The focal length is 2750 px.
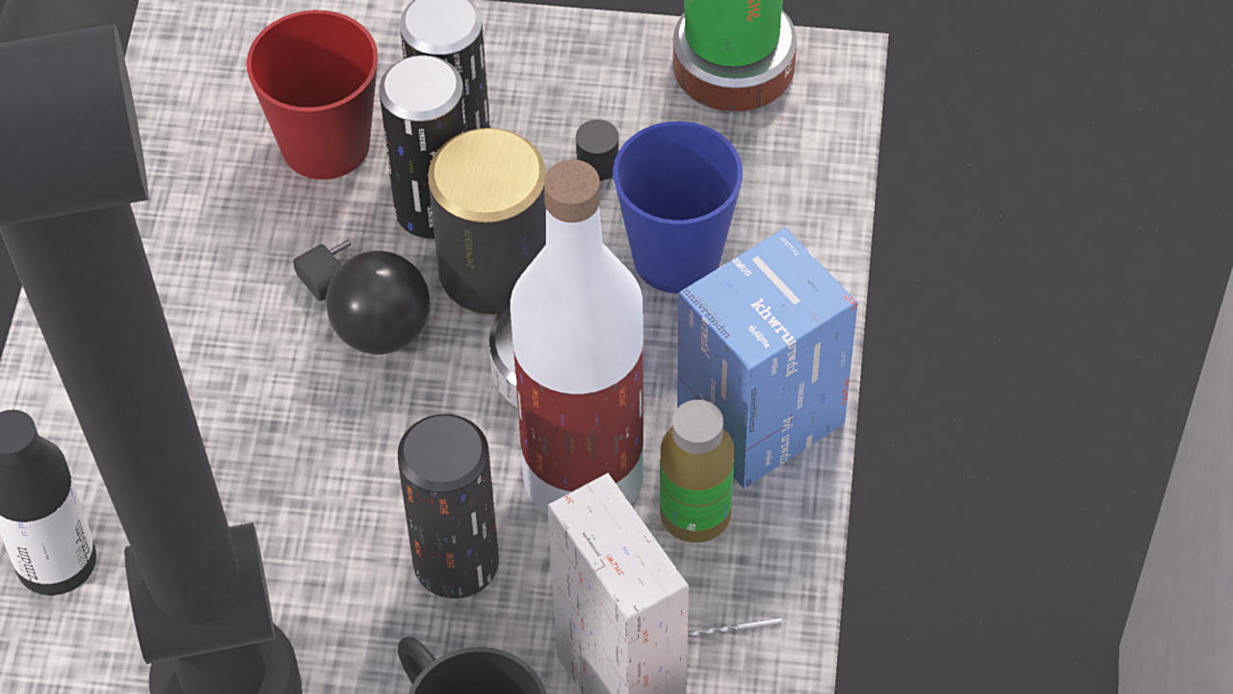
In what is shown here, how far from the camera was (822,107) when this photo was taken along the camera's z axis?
189.3 cm

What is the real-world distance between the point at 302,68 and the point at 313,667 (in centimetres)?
43.4

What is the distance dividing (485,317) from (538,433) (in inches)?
7.10

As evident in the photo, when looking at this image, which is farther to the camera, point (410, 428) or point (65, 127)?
point (410, 428)

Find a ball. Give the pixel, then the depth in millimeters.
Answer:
(378,302), 1732 millimeters

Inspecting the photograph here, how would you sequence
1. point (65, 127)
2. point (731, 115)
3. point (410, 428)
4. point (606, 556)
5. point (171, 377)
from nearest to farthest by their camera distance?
point (65, 127) < point (171, 377) < point (606, 556) < point (410, 428) < point (731, 115)

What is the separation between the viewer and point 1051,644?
8.676ft

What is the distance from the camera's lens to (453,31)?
5.774 feet

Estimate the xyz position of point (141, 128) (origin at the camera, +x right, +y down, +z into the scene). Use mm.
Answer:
(-327, -150, 1890)

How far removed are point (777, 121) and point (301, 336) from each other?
36.2 centimetres

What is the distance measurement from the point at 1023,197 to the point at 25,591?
1.523 meters

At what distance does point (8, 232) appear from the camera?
3.439 ft

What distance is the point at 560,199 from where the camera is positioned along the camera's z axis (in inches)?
58.05

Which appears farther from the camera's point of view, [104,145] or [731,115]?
[731,115]

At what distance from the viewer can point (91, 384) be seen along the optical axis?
1178 millimetres

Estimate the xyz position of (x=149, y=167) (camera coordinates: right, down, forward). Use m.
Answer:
(-0.318, -0.122, 1.871)

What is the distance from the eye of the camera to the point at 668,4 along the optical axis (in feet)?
10.183

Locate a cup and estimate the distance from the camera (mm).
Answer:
[316, 76], 1869 mm

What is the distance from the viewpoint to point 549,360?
61.51 inches
